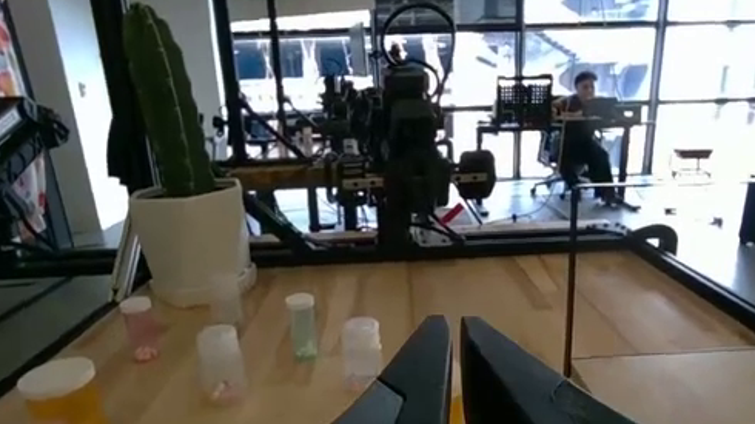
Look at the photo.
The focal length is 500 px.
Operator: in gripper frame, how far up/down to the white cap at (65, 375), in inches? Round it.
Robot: Down: 6 in
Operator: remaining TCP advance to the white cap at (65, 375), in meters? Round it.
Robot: 0.21 m
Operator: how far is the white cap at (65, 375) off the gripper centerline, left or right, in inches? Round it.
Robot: Left: 11 in
